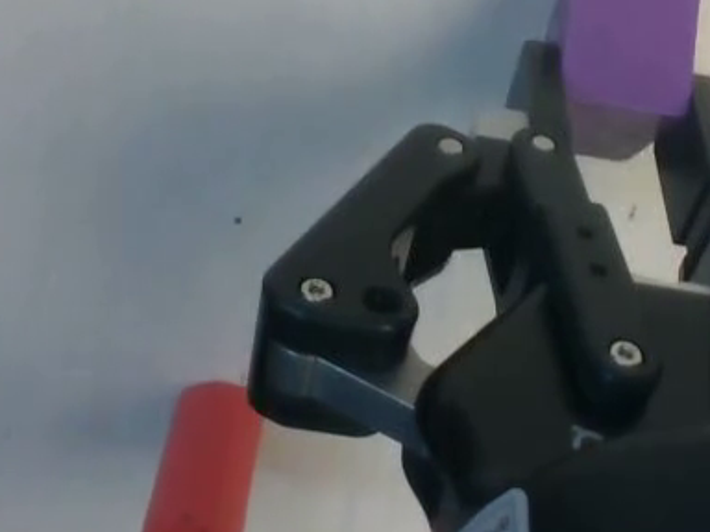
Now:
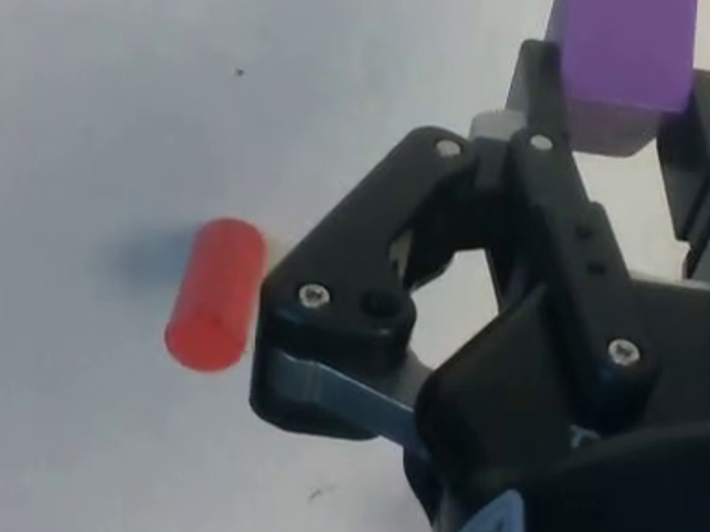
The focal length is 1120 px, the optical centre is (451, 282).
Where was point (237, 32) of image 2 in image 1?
[234, 170]
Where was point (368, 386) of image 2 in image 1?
moved
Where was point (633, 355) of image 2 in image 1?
moved
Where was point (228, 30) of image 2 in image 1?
[222, 168]
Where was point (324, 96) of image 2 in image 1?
hidden
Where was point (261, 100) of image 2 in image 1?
[261, 248]
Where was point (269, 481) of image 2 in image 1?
out of view
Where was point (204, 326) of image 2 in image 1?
out of view
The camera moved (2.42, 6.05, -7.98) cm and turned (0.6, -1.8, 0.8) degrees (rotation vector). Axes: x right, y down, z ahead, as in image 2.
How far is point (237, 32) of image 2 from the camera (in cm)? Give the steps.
Same point in image 1: (234, 170)
Lens distortion: small
With the camera's turn undone = (234, 170) rotated by (-0.6, 1.8, -0.8) degrees = (269, 185)
Disparity in y = 185 − 32 = 153 px
Pixels from centre = 185 − 282 = -97 px
Depth = (focal length × move down − pixels from centre × move ahead) / disparity = (1120 × 6.05 − (-97) × (-7.98)) / 153 = (6776 − 774.06) / 153 = 6001.94 / 153 = 39.2 cm
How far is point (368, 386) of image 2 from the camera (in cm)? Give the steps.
Same point in image 1: it moved, so can't triangulate
Depth by eye ≈ 15.0 cm
